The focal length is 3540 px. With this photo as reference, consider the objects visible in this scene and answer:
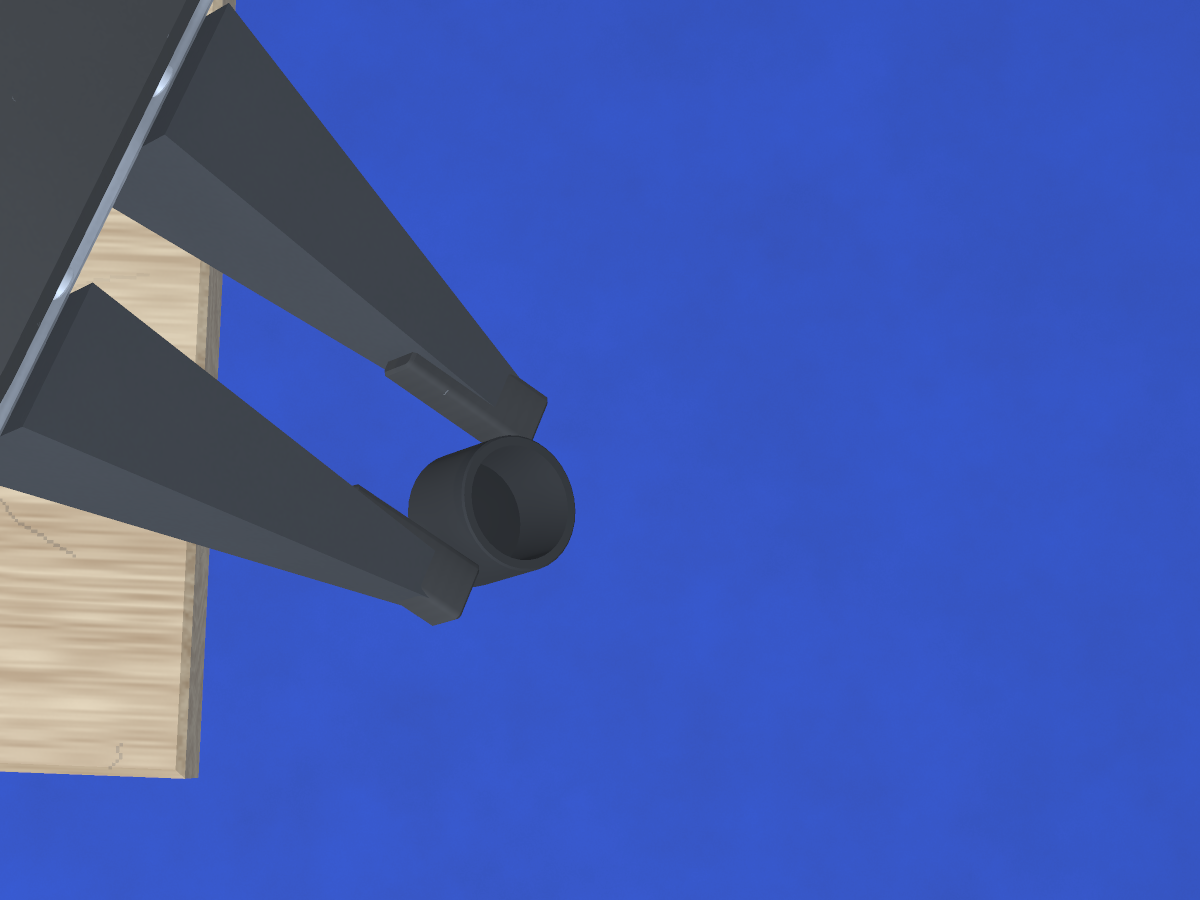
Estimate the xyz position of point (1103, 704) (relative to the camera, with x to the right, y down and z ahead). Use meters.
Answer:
(0.248, 0.125, 1.743)

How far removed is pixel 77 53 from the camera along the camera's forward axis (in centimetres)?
46.9

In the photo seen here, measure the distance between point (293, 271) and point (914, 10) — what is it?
129.7cm

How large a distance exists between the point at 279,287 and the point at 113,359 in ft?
0.142

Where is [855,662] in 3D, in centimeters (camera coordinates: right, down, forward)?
(12.6, 10.5, 174.6)

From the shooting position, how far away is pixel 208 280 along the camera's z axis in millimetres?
822

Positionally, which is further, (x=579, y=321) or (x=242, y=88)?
(x=579, y=321)

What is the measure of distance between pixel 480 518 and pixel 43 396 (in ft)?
0.275

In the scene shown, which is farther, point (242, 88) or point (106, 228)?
point (106, 228)

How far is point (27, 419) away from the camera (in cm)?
46.4

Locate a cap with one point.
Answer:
[497, 506]

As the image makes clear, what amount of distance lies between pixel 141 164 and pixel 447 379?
0.056m

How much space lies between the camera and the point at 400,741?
174.4 cm

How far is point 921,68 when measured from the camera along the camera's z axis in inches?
69.69

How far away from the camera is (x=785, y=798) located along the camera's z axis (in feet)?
5.711

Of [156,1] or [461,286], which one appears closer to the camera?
[156,1]

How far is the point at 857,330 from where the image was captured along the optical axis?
1.760 meters

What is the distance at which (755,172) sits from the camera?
5.796 ft
